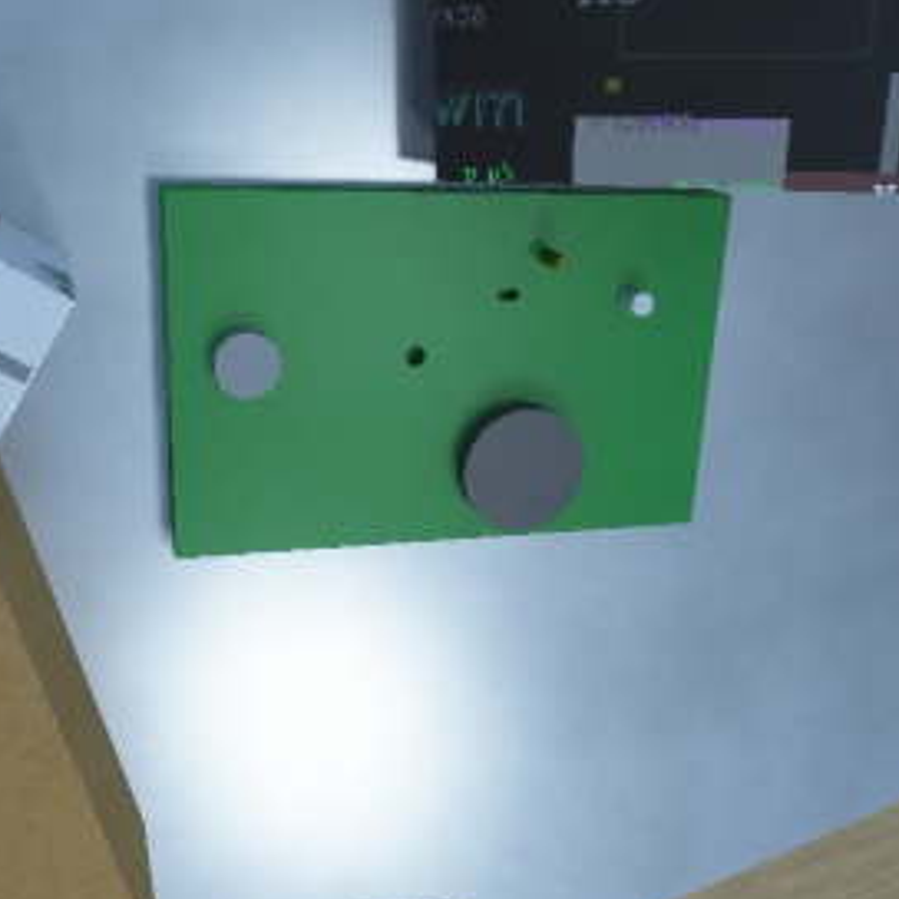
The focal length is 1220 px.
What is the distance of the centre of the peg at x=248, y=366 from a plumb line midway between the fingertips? 2.3 centimeters
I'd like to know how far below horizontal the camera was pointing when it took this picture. 65 degrees
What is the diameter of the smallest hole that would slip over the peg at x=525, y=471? 4.6 centimeters
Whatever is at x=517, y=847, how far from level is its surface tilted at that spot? 0 degrees
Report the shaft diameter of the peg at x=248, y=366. 2.2 centimeters
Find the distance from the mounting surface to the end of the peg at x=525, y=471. 1.0 centimeters
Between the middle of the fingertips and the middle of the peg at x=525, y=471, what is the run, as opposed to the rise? 12.5 centimeters
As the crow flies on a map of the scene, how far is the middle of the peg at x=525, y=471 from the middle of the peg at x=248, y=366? 10.7 centimeters
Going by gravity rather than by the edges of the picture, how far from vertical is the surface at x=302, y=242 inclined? 90 degrees
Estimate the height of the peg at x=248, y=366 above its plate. 0.7 centimeters
